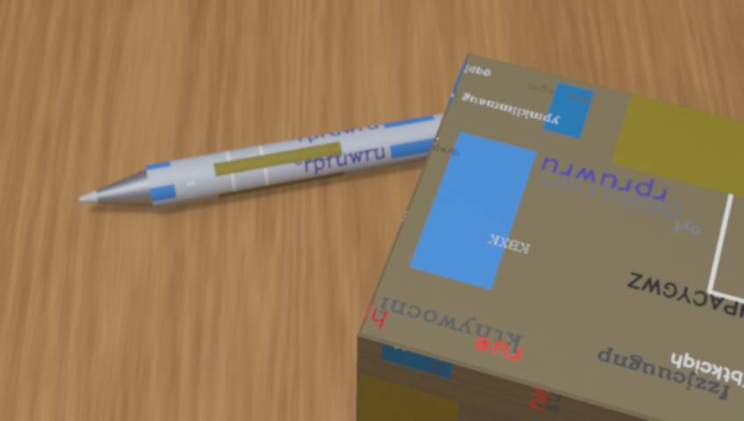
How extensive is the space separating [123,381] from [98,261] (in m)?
0.043

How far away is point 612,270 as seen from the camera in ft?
1.175

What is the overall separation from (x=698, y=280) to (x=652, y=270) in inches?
0.46

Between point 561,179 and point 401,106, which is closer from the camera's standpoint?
point 561,179

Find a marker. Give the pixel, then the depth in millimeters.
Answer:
[273, 165], 436 millimeters

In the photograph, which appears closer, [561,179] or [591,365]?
[591,365]

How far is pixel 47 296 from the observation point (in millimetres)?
421

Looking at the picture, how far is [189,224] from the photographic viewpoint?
17.23 inches

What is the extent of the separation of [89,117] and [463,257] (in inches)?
6.28

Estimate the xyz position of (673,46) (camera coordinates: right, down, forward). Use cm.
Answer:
(10.3, -5.6, 48.5)

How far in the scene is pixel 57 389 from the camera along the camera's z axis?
15.86 inches

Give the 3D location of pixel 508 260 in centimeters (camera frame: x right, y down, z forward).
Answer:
(3.4, 1.3, 36.0)

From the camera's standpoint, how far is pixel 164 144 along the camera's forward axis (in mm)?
456

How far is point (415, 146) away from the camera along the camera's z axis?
0.443 m

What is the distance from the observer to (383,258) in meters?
0.431

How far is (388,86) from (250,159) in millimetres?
62

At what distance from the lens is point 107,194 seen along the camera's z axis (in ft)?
1.419
